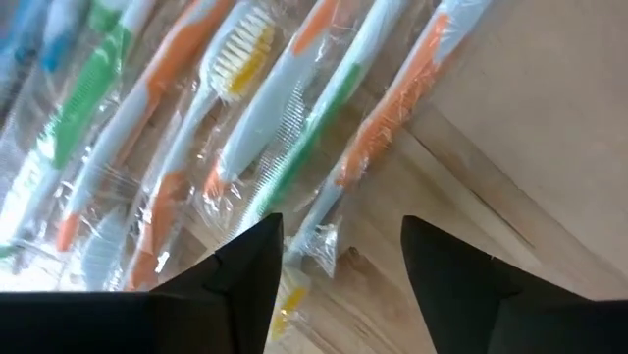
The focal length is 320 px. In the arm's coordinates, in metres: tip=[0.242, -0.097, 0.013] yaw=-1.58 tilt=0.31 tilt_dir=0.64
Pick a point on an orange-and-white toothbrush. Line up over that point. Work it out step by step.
Orange-and-white toothbrush: at (201, 18)
Going straight down, the gripper lands at: (348, 228)
Error right in the picture ≈ -0.051 m
Error up in the picture ≈ 0.076 m
Picture right, in the arm's axes = (cos(yaw), sin(yaw)) = (cos(-1.58), sin(-1.58)) = (-0.009, -1.000)
Picture up, in the arm's axes = (-sin(yaw), cos(yaw)) = (1.000, -0.009)
Move = error right × picture right + error up × picture up = -0.051 × (-0.009, -1.000) + 0.076 × (1.000, -0.009) = (0.076, 0.050) m
Goal = tip + move = (0.242, -0.097) + (0.076, 0.050) = (0.318, -0.047) m
Length of the move = √(0.076² + 0.050²) = 0.091 m
Lined up before the move (within 0.02 m)? 0.091 ≥ 0.02, so no
